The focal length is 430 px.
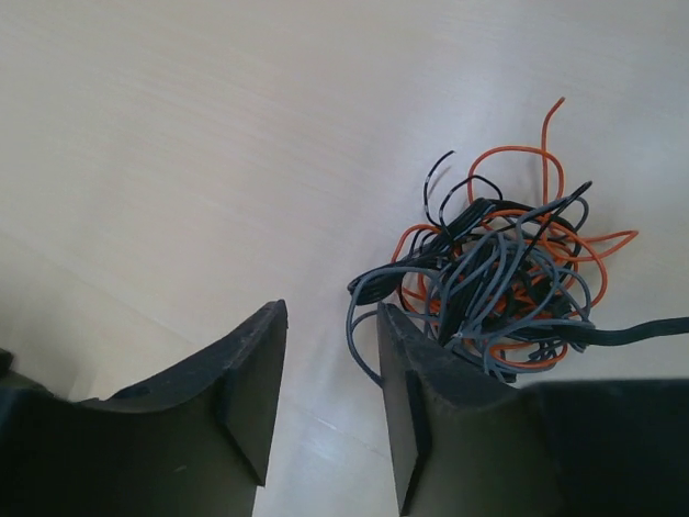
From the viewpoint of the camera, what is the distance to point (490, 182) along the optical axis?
0.207 m

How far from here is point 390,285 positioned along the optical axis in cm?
17.9

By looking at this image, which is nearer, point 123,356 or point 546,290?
point 546,290

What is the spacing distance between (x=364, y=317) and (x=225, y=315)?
7.4 cm

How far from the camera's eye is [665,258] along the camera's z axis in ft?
0.624

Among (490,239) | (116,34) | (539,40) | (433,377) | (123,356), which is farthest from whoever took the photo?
(116,34)

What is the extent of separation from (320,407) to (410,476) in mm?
146

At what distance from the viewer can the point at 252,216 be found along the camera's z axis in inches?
9.02

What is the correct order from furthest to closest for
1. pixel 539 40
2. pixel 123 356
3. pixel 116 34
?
pixel 116 34 > pixel 123 356 > pixel 539 40

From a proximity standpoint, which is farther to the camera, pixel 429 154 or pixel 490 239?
pixel 429 154

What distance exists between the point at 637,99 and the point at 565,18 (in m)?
0.053

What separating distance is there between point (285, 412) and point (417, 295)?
0.294 ft

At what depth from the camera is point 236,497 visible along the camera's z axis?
84 mm

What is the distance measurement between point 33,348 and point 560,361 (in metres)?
0.283

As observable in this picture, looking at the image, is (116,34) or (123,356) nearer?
(123,356)

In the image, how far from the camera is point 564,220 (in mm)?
184

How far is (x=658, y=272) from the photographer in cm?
19.0

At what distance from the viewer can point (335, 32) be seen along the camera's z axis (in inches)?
9.09

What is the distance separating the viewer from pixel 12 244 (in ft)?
0.840

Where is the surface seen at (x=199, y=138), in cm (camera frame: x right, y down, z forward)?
(-8.1, -6.7, 24.0)

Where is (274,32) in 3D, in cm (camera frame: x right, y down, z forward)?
(-3.9, -12.5, 23.8)

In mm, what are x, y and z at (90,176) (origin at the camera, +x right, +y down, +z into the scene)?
(-149, -48, 251)

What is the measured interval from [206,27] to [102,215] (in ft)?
0.405
